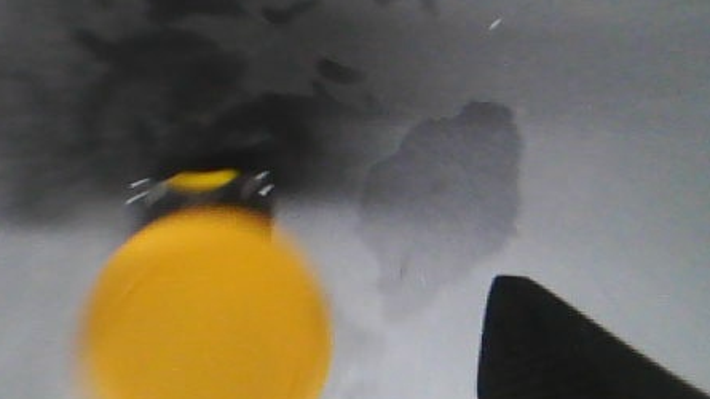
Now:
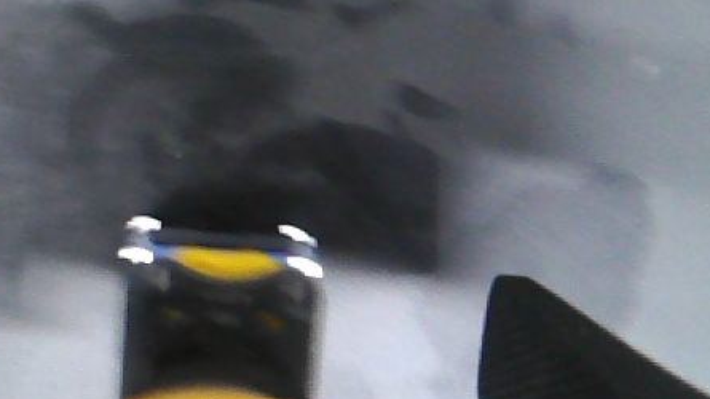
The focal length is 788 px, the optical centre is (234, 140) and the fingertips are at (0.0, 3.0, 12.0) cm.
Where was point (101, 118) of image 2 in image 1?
[105, 114]
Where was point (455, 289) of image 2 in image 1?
[383, 208]
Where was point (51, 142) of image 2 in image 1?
[71, 137]
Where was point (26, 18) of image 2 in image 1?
[44, 48]
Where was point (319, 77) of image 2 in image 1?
[259, 63]
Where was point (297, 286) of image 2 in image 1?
[255, 185]
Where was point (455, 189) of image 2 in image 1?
[370, 132]
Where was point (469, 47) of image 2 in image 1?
[363, 27]
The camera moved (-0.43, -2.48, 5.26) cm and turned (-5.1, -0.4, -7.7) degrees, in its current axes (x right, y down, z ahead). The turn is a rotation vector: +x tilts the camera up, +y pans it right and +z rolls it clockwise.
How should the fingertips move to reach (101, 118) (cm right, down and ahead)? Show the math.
Same point in image 1: (105, 114)
Lens distortion: small
Corrected for the turn = (105, 114) rotated by (5.1, 0.4, 7.7) degrees = (119, 27)
Parallax in y = 27 - 118 = -91 px
Pixels from centre = 27 - 140 = -113 px
Depth = (focal length * move down - pixels from centre * move ahead) / parallax = (788 * (-2.48) - (-113) * 5.26) / (-91) = (-1954.24 - (-594.38)) / (-91) = -1359.86 / (-91) = 14.9 cm
Right of the camera = (x - centre x) * depth / focal length = (101 - 234) * 14.9 / 788 = -2.5 cm
Down from the camera = (y - centre y) * depth / focal length = (118 - 140) * 14.9 / 788 = -0.4 cm
From the fingertips = (right, down, depth) - fingertips = (-2.5, -0.4, 14.9) - (0.0, 3.0, 12.0) = (-2.5, -3.4, 2.9) cm
Would closing now pinch that exact spot? no
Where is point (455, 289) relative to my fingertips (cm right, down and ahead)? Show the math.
Same point in image 1: (383, 208)
Lens distortion: small
Corrected for the turn = (383, 208) rotated by (5.1, 0.4, 7.7) degrees = (382, 158)
Parallax in y = 158 - 289 = -131 px
Pixels from centre = 158 - 140 = 18 px
Depth = (focal length * move down - pixels from centre * move ahead) / parallax = (788 * (-2.48) - 18 * 5.26) / (-131) = (-1954.24 - 94.68) / (-131) = -2048.92 / (-131) = 15.6 cm
Right of the camera = (x - centre x) * depth / focal length = (455 - 234) * 15.6 / 788 = 4.4 cm
Down from the camera = (y - centre y) * depth / focal length = (289 - 140) * 15.6 / 788 = 2.9 cm
From the fingertips = (right, down, depth) - fingertips = (4.4, 2.9, 15.6) - (0.0, 3.0, 12.0) = (4.4, -0.1, 3.6) cm
Would closing now pinch that exact spot? no
